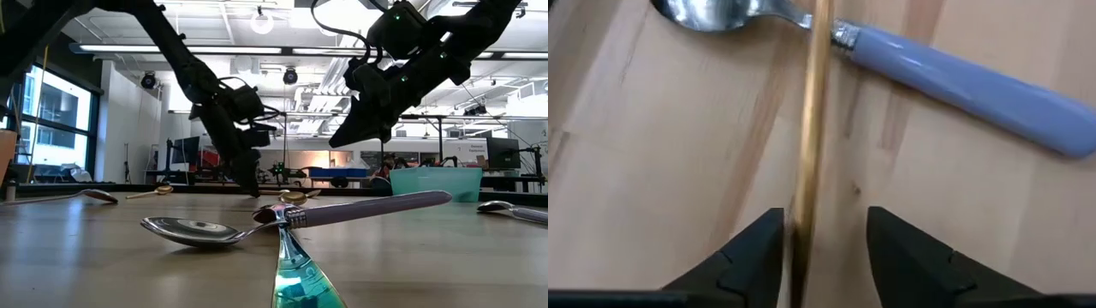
How much should the hand move up or down, in its own frame, to line up with the lilac handle near (955, 77)?
Up by 0.044 meters.

What's the horizontal offset of the lilac handle near (955, 77) from the tool tip in this view?
Right by 0.040 meters.

Along the approach vector, what's the offset from the TCP to the lilac handle near (955, 77)?
0.015 meters.

